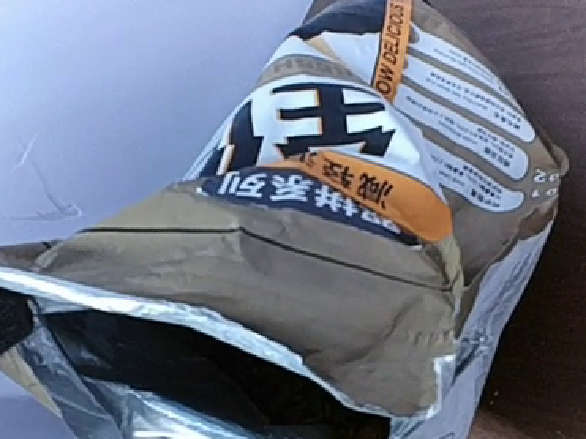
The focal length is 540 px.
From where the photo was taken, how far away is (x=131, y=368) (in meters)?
0.175

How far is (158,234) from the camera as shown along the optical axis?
0.127 metres

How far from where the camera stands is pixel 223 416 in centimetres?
18.3

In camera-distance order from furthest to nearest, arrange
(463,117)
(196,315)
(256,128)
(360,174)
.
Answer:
(463,117) → (256,128) → (360,174) → (196,315)

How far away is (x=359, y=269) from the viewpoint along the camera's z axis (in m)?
0.124

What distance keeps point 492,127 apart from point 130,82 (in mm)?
470

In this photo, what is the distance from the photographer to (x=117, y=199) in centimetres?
58.5

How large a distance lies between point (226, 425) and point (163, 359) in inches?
1.29

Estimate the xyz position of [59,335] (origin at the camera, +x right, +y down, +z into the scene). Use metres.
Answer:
(-0.075, 0.035, 0.158)

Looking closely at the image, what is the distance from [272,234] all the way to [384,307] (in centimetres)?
3.1

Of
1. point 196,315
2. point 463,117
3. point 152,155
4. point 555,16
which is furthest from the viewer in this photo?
point 152,155

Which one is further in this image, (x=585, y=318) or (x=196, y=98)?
(x=196, y=98)

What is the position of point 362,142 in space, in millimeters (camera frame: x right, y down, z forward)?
(22, -24, 167)

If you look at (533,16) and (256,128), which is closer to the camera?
(256,128)

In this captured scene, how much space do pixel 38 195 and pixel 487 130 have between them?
0.480 m

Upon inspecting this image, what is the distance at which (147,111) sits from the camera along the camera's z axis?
596mm

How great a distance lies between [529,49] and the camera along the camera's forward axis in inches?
13.79

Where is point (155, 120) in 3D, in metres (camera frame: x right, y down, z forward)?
(-0.159, -0.115, 0.603)

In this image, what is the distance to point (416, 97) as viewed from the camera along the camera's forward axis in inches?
8.32

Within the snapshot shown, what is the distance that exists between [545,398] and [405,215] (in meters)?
0.167

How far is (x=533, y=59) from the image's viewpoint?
345mm

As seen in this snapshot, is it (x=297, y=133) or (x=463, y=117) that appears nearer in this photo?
(x=297, y=133)

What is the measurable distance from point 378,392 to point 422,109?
5.31 inches
